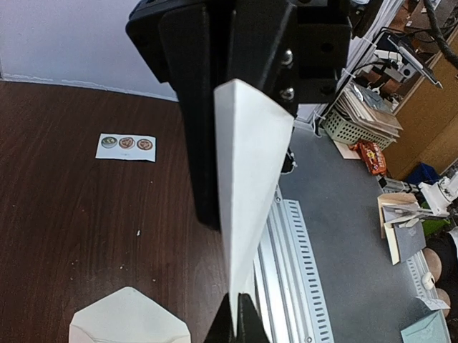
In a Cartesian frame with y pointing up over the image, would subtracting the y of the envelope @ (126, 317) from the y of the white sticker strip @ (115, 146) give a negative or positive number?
Positive
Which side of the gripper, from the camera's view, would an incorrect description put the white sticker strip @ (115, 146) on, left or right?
Right
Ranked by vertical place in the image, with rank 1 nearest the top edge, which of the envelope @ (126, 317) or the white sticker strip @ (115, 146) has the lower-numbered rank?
The white sticker strip
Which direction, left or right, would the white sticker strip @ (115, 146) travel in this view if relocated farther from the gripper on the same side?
Left
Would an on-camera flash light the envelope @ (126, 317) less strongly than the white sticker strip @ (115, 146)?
No
